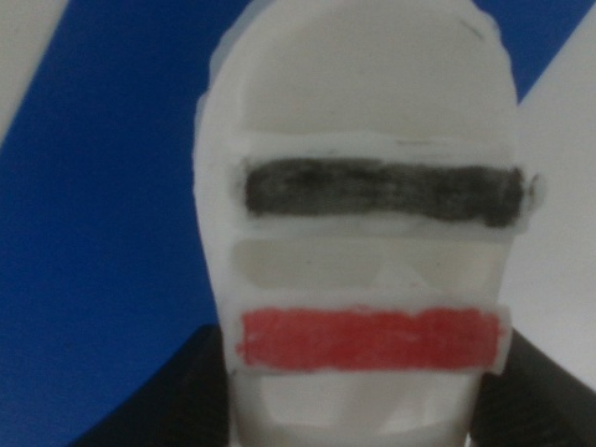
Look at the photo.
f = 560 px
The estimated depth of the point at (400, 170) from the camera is 3.3 inches.
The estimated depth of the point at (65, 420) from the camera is 7.0 inches.
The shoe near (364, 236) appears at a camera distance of 3.4 inches.
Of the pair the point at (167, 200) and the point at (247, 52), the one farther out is the point at (167, 200).
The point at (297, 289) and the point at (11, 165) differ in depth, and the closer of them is the point at (297, 289).
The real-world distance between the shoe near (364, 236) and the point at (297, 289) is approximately 0.5 inches.
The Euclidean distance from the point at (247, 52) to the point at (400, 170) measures 1.3 inches.
